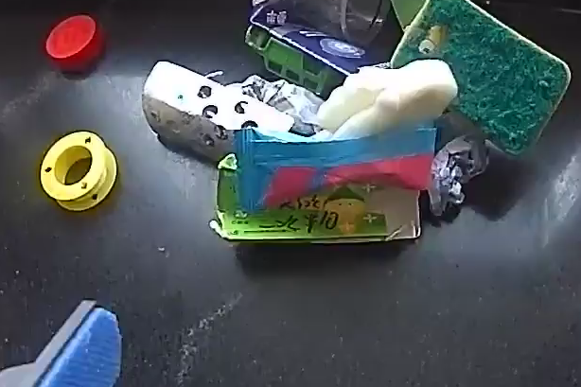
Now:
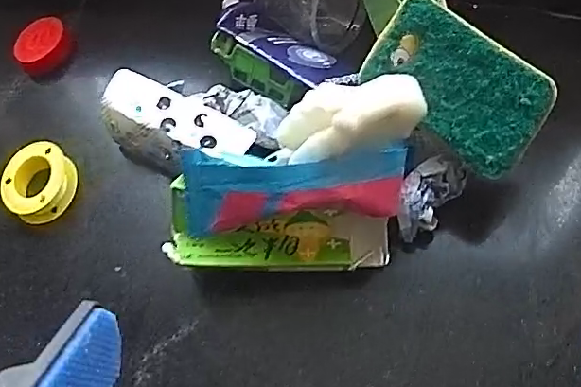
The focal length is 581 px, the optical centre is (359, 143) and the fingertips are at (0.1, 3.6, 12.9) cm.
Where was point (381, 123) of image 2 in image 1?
[419, 102]
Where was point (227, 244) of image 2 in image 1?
[271, 220]
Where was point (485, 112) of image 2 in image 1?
[507, 94]
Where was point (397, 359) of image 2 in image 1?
[432, 324]
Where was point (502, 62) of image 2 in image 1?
[522, 49]
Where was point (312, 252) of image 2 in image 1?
[351, 225]
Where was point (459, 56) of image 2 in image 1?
[483, 44]
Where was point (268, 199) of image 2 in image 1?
[315, 173]
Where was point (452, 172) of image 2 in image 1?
[477, 150]
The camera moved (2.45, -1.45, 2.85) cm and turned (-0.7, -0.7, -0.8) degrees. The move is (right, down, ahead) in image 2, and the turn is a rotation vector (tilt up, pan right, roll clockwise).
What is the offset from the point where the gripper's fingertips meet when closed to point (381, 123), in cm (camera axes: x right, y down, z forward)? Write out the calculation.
Match in image 1: (419, 102)
Lens distortion: small
Corrected for the turn = (419, 102) rotated by (0.7, 0.7, 0.8) degrees = (427, 96)
Shift in x = 427 − 381 = 46 px
Pixels from centre = 427 − 359 = 68 px
Depth = (focal length × move right − pixels from centre × move ahead) ÷ shift = (581 × 2.45 − 68 × 2.85) ÷ 46 = (1423.45 − 193.8) ÷ 46 = 1229.65 ÷ 46 = 26.7 cm
Right of the camera = (x − centre x) × depth ÷ focal length = (381 − 359) × 26.7 ÷ 581 = 1.0 cm
Down from the camera = (y − centre y) × depth ÷ focal length = (123 − 143) × 26.7 ÷ 581 = -0.9 cm
Offset = (right, down, depth) − fingertips = (1.0, -0.9, 26.7) − (0.1, 3.6, 12.9) = (0.9, -4.5, 13.8) cm
Would the fingertips close on that exact spot? no
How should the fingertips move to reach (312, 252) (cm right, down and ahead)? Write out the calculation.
Match in image 1: (351, 225)
Lens distortion: small
Corrected for the turn = (351, 225) rotated by (0.7, 0.7, 0.8) degrees = (357, 218)
Shift in x = 357 − 312 = 45 px
Pixels from centre = 357 − 359 = -2 px
Depth = (focal length × move right − pixels from centre × move ahead) ÷ shift = (581 × 2.45 − (-2) × 2.85) ÷ 45 = (1423.45 − (-5.7)) ÷ 45 = 1429.15 ÷ 45 = 31.8 cm
Right of the camera = (x − centre x) × depth ÷ focal length = (312 − 359) × 31.8 ÷ 581 = -2.6 cm
Down from the camera = (y − centre y) × depth ÷ focal length = (252 − 143) × 31.8 ÷ 581 = 6.0 cm
Offset = (right, down, depth) − fingertips = (-2.6, 6.0, 31.8) − (0.1, 3.6, 12.9) = (-2.7, 2.4, 18.9) cm
Would the fingertips close on that exact spot? no
